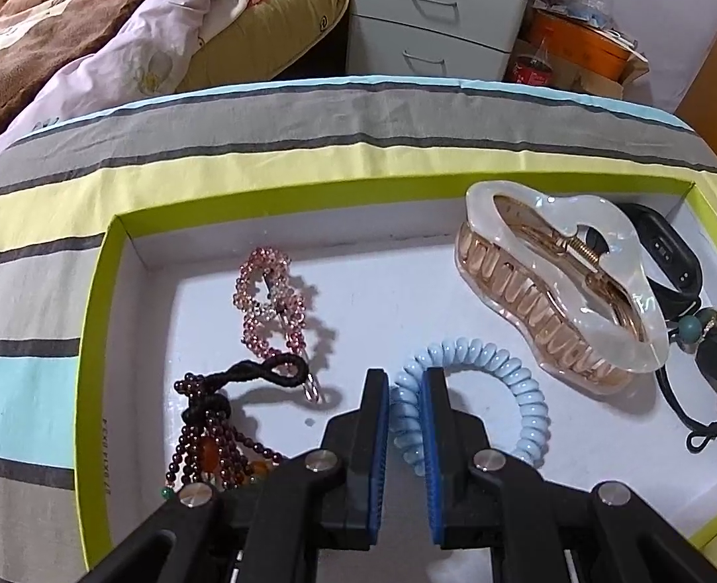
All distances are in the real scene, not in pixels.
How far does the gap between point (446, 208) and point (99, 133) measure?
0.686 feet

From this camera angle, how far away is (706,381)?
0.135m

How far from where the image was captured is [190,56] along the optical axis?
47.4 cm

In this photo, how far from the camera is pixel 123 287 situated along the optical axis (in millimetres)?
129

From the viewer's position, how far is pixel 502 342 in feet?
0.470

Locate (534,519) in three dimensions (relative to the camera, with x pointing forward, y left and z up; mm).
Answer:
(61, -31, -42)

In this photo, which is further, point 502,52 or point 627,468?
point 502,52

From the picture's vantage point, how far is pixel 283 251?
15.5 centimetres

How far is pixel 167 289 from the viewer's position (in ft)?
0.479

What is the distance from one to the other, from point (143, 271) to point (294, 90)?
141 mm

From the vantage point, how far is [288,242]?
0.153m

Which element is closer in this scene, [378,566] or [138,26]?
[378,566]

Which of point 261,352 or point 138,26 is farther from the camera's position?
point 138,26

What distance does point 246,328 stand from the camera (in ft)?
0.454

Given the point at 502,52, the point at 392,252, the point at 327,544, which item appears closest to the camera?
the point at 327,544

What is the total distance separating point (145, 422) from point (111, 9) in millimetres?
647

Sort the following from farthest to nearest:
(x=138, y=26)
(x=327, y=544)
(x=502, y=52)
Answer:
(x=502, y=52), (x=138, y=26), (x=327, y=544)

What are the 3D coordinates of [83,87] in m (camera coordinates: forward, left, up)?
(0.323, 0.304, 0.211)

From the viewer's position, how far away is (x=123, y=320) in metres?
0.126

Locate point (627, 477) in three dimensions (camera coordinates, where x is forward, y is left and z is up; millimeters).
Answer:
(116, -98, -71)

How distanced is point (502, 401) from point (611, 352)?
4.3 centimetres

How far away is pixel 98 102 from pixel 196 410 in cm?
40.0

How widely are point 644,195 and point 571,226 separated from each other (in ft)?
0.262
